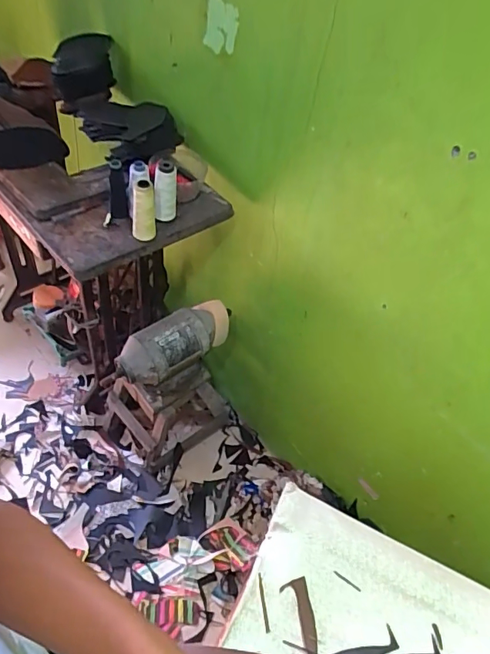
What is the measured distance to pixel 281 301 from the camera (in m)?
1.22

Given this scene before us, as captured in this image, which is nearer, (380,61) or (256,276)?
(380,61)

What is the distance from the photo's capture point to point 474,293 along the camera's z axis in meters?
0.83

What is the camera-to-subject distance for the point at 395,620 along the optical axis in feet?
1.83

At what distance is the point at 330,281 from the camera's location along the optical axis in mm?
1065

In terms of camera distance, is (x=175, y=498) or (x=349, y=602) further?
(x=175, y=498)

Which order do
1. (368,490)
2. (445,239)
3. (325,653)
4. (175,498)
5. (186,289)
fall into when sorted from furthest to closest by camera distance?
(186,289), (175,498), (368,490), (445,239), (325,653)

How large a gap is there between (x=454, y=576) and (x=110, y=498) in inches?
39.84

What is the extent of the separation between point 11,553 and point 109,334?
3.954 feet

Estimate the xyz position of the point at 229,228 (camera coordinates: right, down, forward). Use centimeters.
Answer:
(-4.2, -25.1, 130.9)

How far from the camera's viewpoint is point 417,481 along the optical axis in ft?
3.57

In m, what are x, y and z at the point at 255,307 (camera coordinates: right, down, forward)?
(0.025, -0.048, 1.312)

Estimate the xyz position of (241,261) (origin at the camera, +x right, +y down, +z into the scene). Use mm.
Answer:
(-12, -167, 1315)

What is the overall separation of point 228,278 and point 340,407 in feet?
1.54

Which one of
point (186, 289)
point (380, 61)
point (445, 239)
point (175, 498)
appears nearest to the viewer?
point (380, 61)

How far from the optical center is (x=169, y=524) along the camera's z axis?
4.320 ft

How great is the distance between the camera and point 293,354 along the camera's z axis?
126.0cm

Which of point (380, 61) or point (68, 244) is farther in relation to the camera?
point (68, 244)

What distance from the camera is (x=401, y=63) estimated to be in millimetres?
728

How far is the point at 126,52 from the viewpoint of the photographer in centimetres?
132.5

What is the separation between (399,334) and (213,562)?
0.77 meters

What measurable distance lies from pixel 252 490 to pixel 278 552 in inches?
33.52

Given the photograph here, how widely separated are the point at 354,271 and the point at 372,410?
0.34 meters
